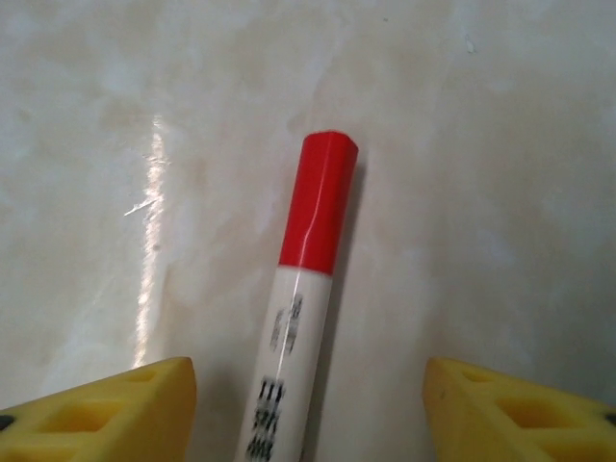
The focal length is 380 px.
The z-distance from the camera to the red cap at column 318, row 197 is 10.0 cm.
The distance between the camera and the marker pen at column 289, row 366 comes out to 9.5 cm.
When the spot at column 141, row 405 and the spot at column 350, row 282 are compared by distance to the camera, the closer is the spot at column 141, row 405.
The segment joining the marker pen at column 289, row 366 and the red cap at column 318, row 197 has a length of 4.4 cm.
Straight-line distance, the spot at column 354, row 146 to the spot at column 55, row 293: 9.5 cm.
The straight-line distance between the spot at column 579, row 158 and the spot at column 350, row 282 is 8.6 cm.
